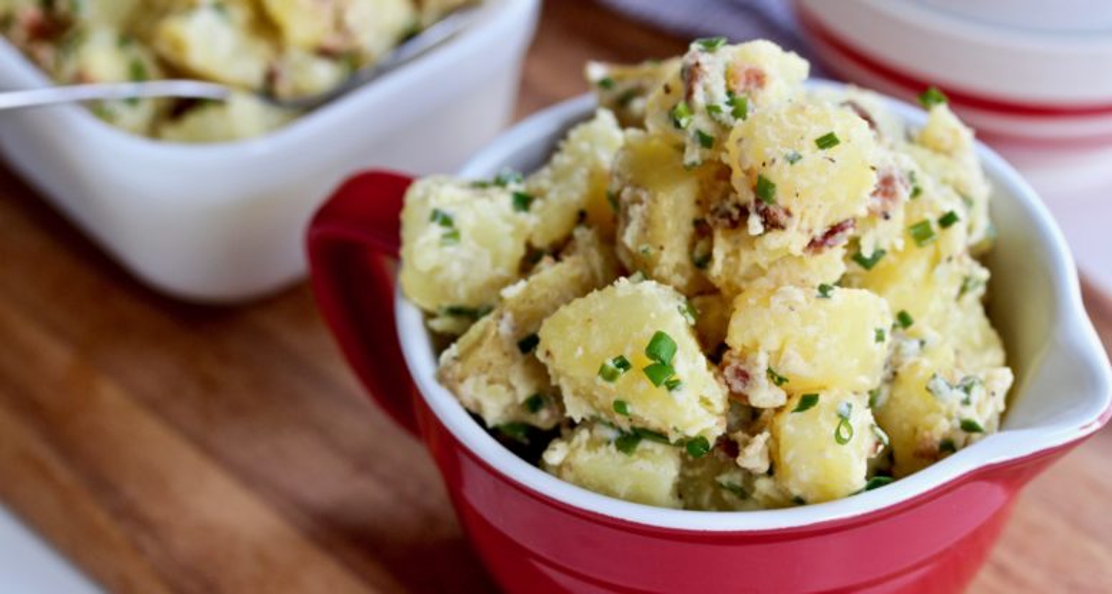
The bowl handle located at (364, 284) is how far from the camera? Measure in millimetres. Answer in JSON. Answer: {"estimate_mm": 407}
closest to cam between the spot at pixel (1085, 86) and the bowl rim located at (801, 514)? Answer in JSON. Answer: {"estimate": "bowl rim located at (801, 514)"}
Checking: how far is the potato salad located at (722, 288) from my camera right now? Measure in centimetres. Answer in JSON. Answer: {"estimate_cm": 34}
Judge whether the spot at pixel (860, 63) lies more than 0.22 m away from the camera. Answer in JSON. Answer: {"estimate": true}
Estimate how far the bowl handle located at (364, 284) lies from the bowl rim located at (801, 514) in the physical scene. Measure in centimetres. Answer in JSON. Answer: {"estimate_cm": 12}
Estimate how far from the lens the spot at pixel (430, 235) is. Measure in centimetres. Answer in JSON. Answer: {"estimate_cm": 36}
